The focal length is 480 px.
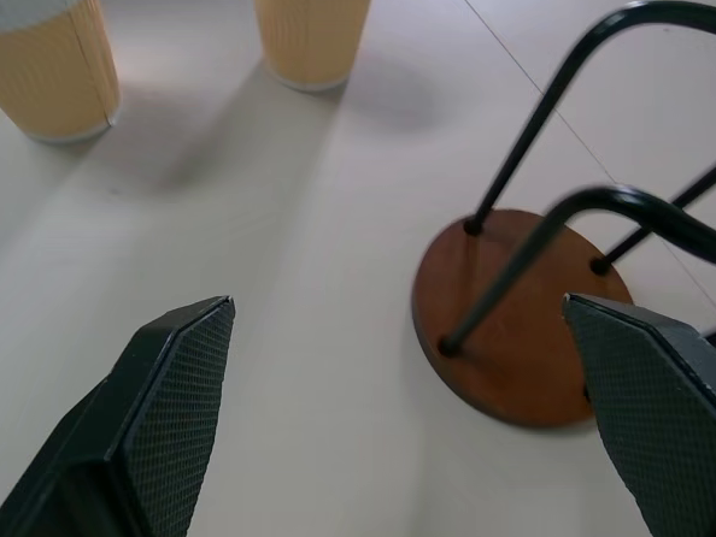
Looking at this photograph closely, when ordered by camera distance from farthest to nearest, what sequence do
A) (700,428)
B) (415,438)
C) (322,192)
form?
1. (322,192)
2. (415,438)
3. (700,428)

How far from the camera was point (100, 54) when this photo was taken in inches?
8.45

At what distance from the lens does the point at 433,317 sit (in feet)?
0.68

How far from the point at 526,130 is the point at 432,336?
3.55 inches

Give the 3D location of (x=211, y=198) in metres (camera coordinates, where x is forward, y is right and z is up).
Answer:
(0.231, -0.072, 0.035)

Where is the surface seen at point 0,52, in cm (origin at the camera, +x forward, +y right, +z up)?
(18.2, -14.2, 8.6)

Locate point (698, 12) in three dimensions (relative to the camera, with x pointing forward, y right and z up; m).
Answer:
(0.129, 0.093, 0.070)

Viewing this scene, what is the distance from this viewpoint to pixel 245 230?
22.4 centimetres

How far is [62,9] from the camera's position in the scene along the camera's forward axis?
0.18m

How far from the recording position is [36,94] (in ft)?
0.67

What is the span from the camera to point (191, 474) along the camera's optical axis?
2.92 inches

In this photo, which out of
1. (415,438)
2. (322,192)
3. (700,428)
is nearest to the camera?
(700,428)

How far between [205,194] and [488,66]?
0.651 feet

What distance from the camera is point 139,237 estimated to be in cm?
21.6

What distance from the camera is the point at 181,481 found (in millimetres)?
70

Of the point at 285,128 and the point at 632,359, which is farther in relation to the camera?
the point at 285,128

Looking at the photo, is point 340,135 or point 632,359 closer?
point 632,359

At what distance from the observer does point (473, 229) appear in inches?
8.91

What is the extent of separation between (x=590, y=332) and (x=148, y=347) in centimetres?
8.0

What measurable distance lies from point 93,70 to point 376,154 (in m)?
0.14

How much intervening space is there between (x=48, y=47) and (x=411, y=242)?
0.582 feet

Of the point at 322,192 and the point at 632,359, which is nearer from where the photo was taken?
the point at 632,359

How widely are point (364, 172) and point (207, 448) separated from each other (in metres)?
0.19
